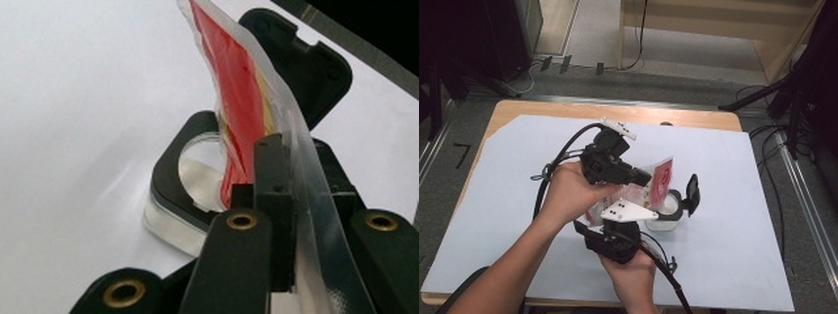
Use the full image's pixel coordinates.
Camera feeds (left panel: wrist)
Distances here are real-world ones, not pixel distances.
Distance of pixel column 197, row 133 relative to pixel column 331, row 133? Roughly is fine. -> Approximately 7 inches
Can you see whether pixel column 167, row 29 or pixel column 197, row 133 is farther from the camera? -> Pixel column 167, row 29
how far away is pixel column 331, row 133 from the camera in this shot
Roughly is fine. -> Approximately 15 inches
Taking depth into account, what's the distance between pixel column 59, row 60 and pixel column 336, row 17? Roughly is fine. -> Approximately 38 inches
what is distance of pixel column 59, row 60 to the camera
Roughly is fine. -> Approximately 13 inches
what is distance of pixel column 44, row 191 to the camera
Roughly is fine. -> Approximately 11 inches
What's the distance from my viewpoint to pixel column 336, row 17? Roughly is fine. -> Approximately 42 inches
